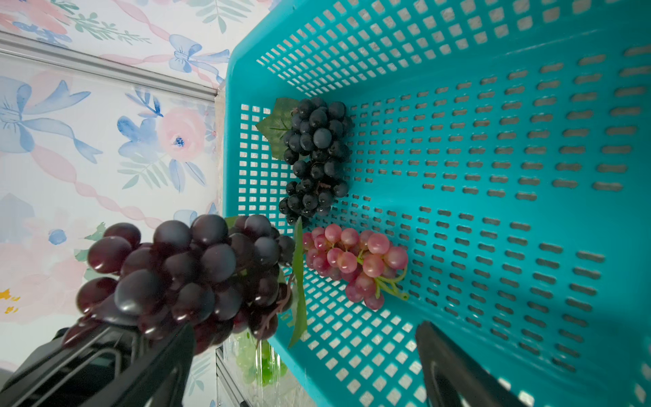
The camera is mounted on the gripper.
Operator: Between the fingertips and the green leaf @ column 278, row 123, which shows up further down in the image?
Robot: the fingertips
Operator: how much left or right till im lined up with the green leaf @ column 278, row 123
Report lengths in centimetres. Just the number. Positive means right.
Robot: -4.5
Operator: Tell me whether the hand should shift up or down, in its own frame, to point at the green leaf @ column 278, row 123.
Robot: up
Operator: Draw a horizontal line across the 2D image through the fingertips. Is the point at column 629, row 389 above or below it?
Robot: below
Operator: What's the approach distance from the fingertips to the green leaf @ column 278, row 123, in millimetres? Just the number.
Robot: 235
